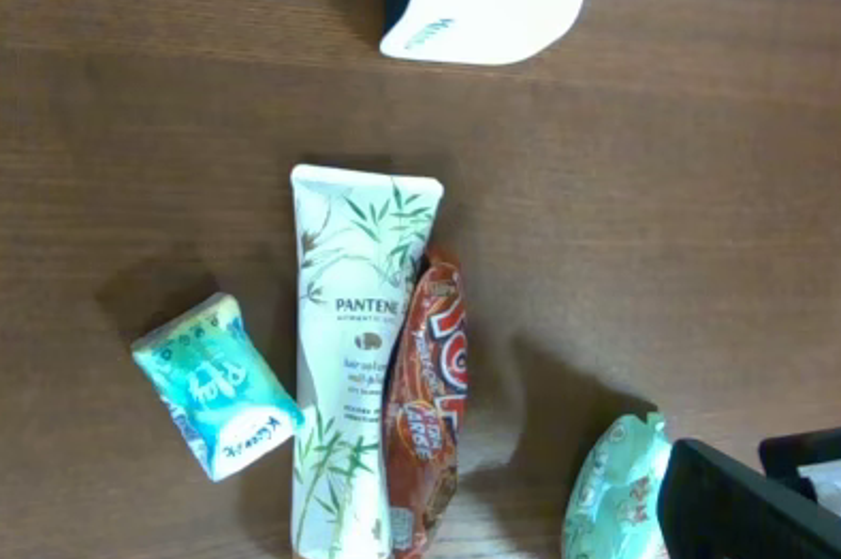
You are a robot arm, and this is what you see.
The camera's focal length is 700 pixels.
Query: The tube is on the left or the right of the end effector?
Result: right
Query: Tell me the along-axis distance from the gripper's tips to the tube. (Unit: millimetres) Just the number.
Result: 239
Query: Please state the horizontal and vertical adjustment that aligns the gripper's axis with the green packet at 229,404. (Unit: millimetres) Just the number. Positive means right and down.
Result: -42, 131
